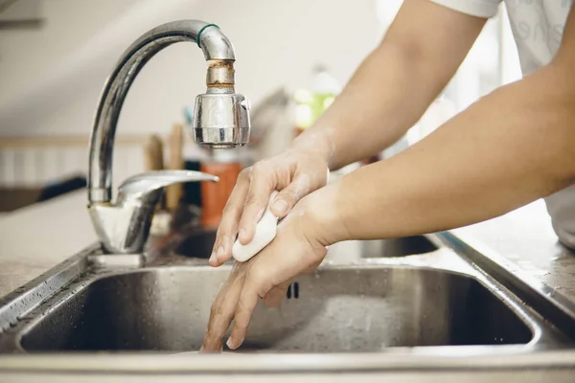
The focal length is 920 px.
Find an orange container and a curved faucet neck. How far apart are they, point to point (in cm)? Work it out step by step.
Orange container: at (217, 190), depth: about 135.0 cm
Curved faucet neck: at (126, 78), depth: about 94.9 cm
Gap across the image: about 13.1 cm
Depth gap = 135.0 - 94.9 = 40.1 cm
Distance = sqrt(gap across the image^2 + depth gap^2) = sqrt(13.1^2 + 40.1^2) = 42.2 cm
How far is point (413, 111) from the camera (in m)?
1.031
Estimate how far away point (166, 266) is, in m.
0.968
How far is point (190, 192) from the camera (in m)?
1.444
